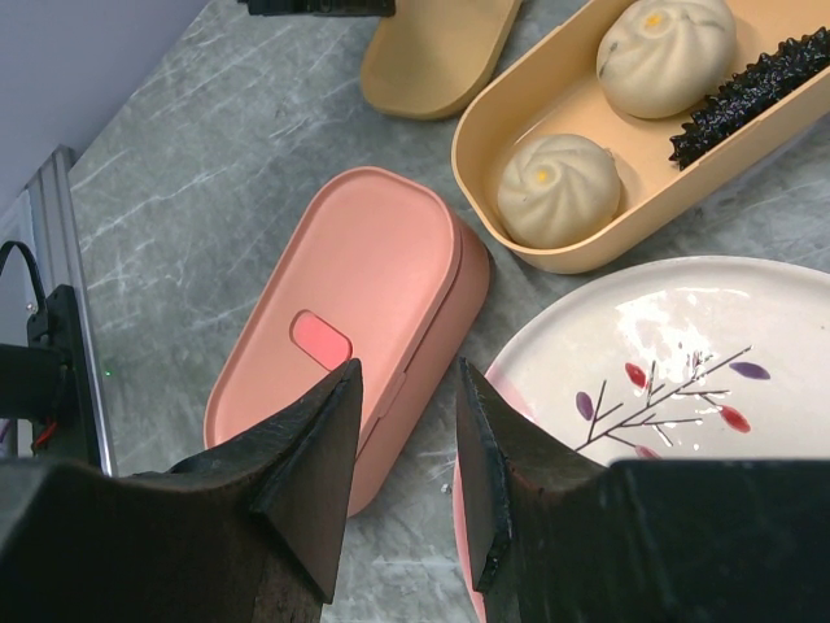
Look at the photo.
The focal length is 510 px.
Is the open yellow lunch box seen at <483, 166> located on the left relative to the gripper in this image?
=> No
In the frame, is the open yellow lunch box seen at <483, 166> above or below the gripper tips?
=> Above
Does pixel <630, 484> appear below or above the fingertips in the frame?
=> Below
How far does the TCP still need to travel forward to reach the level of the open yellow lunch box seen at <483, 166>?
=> 5.9 in
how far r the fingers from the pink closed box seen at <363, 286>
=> 4.6 in
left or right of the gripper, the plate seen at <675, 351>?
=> Right
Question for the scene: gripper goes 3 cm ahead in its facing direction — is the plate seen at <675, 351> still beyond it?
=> Yes
